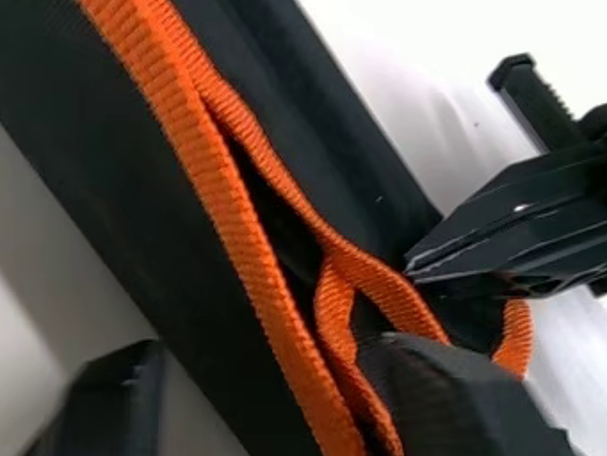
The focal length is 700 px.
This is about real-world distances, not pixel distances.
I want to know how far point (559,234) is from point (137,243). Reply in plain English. roughly 114 mm
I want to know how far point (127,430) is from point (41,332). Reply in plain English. roughly 50 mm
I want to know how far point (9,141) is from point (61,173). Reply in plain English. roughly 14 mm
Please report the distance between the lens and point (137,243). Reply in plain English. Around 117 mm.
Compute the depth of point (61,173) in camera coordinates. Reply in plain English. Around 119 mm.
